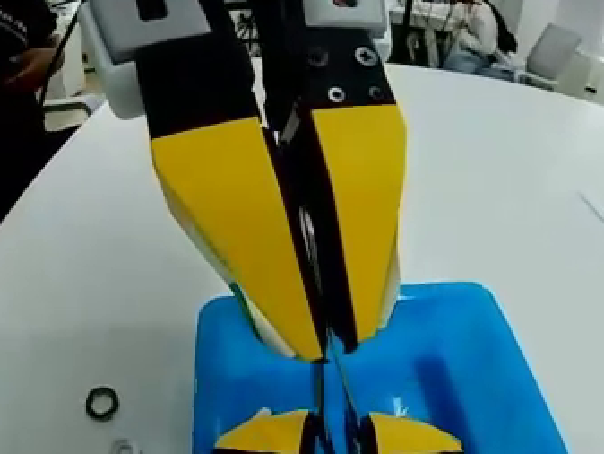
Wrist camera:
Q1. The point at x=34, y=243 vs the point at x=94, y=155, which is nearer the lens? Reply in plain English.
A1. The nearer to the camera, of the point at x=34, y=243 and the point at x=94, y=155, is the point at x=34, y=243.

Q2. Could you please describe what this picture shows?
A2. A gripper with yellow-sided jaws is held above a white surface, with more yellow-and-black tips below it, a blue tray beneath and small ring-shaped items to the left.

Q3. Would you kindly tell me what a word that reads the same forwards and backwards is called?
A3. It is called a palindrome.

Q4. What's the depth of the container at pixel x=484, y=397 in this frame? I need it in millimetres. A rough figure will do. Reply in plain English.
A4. The container at pixel x=484, y=397 appears at a camera distance of 134 millimeters.

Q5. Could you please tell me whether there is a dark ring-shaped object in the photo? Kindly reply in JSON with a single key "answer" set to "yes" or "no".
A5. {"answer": "yes"}

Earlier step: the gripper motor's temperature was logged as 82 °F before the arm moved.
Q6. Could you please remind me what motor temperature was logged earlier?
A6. The motor temperature was logged as 82 °F.

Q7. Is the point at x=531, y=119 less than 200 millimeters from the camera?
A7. no

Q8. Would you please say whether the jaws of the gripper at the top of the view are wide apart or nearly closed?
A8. The gripper's jaws are nearly closed.

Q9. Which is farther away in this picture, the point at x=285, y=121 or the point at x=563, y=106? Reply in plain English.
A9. Between the point at x=285, y=121 and the point at x=563, y=106, the object deeper in the scene is the point at x=563, y=106.

